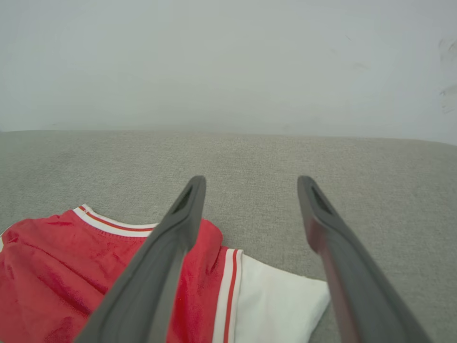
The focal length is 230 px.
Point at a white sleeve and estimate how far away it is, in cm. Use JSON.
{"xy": [284, 299], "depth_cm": 19.1}
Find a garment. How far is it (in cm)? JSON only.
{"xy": [28, 286], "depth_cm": 18.4}
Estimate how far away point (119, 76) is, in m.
0.577
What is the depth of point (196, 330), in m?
0.172
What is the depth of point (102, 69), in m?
0.572
